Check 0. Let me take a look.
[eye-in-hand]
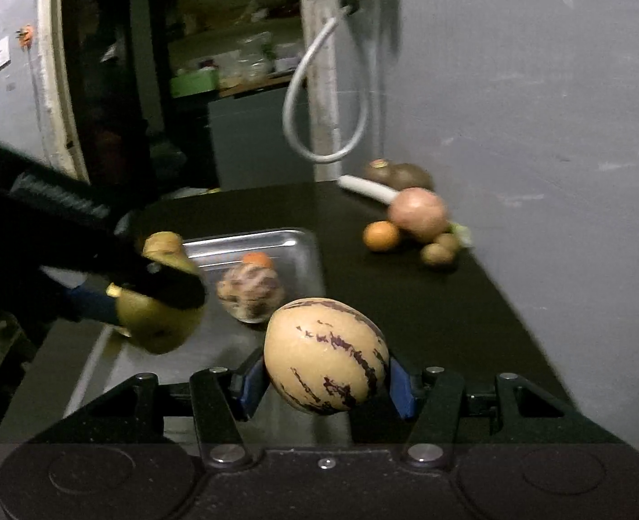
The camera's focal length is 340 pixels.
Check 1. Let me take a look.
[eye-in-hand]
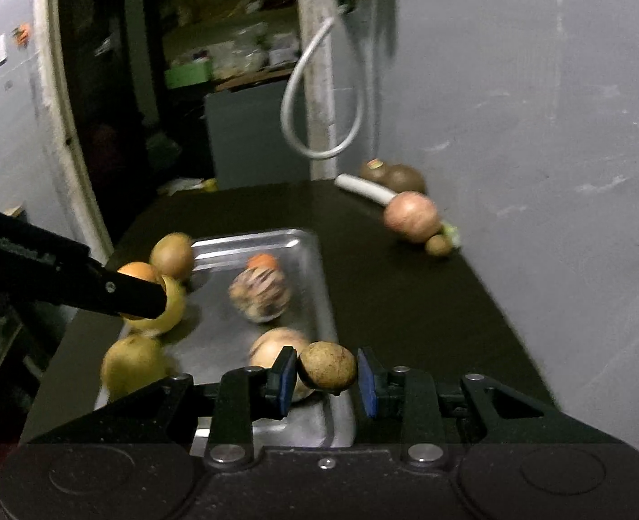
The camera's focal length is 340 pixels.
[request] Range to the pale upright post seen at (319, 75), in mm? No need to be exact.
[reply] 719 mm
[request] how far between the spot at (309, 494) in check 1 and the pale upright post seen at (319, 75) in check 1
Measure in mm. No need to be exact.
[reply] 824 mm
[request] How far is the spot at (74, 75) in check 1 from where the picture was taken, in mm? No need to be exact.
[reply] 688 mm
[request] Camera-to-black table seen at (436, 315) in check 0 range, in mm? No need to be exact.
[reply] 271 mm
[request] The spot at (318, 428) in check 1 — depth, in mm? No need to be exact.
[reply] 216 mm
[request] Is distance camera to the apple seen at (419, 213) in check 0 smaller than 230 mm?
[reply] no
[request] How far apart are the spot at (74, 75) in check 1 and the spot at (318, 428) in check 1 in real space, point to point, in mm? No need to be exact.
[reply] 1088 mm
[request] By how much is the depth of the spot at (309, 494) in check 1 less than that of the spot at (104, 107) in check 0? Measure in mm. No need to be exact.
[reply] 1102 mm
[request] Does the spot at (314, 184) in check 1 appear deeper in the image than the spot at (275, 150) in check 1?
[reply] no
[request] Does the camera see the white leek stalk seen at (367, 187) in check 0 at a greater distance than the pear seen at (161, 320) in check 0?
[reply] yes
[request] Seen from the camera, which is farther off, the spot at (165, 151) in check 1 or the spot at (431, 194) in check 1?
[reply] the spot at (165, 151) in check 1
